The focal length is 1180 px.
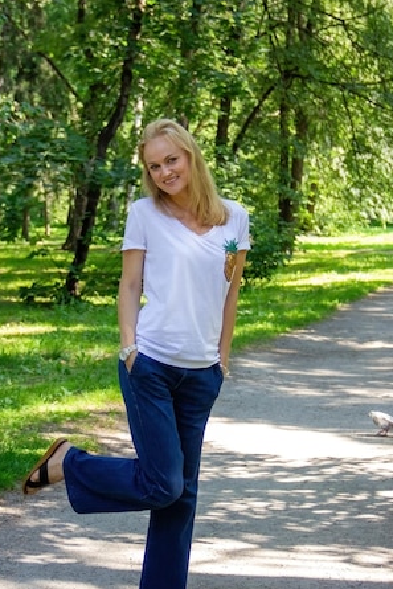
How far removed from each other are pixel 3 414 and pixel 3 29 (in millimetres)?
21810

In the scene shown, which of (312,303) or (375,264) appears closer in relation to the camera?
(312,303)

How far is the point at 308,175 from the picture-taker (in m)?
34.6

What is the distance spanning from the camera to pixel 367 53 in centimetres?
2446

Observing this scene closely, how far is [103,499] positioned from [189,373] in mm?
581

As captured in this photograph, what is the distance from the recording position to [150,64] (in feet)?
57.2

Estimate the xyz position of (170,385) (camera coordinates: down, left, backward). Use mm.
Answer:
(337, 98, -4348)

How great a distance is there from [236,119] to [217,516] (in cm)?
2154

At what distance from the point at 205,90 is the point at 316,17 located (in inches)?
214

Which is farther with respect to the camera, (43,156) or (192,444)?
(43,156)

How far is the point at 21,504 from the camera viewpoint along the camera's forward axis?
678 cm

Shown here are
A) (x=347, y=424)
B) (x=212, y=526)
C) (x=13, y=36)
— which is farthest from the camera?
(x=13, y=36)

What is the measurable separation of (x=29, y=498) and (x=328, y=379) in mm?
5391

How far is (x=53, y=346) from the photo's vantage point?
1335cm

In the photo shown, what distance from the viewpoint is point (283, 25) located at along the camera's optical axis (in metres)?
23.5

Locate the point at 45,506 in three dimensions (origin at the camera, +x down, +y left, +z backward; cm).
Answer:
(123, 87, -679)

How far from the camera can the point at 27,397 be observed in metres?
9.98

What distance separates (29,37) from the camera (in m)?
28.0

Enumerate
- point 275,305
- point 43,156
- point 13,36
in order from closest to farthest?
point 43,156, point 275,305, point 13,36

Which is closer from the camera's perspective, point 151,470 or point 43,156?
point 151,470

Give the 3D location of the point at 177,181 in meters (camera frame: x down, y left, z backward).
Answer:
(-0.42, 0.07, -4.43)

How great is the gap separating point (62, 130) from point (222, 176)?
427cm

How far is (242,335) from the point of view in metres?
14.6
